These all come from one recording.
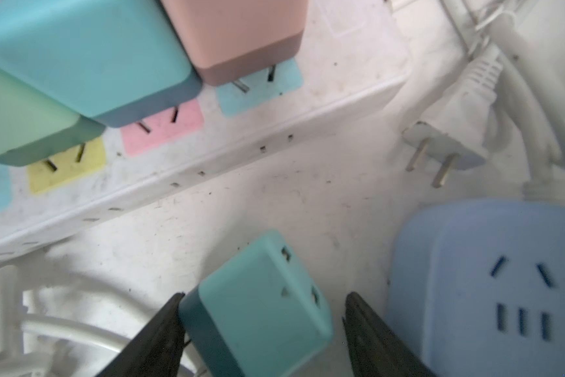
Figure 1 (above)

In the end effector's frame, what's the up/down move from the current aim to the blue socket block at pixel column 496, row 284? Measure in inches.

Go 1.1in up.

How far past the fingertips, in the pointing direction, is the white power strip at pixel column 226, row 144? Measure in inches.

Something like 0.8in.

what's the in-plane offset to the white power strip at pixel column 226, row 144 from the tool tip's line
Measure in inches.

Move 0.6in left and 2.4in up to align with the white power strip at pixel column 226, row 144.

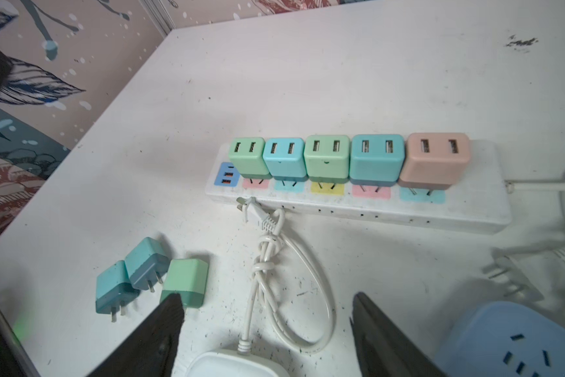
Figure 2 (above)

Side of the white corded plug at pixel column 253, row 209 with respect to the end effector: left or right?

left

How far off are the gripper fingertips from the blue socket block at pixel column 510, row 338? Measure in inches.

Approximately 6.8in.

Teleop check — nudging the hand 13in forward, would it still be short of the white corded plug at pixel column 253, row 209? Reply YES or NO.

NO

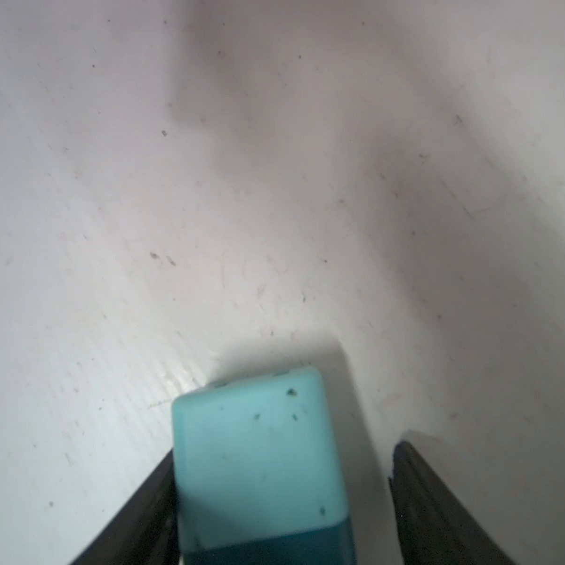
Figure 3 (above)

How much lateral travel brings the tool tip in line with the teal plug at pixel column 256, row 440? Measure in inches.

Maybe 0.3in left.

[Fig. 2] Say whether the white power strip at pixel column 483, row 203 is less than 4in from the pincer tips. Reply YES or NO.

NO

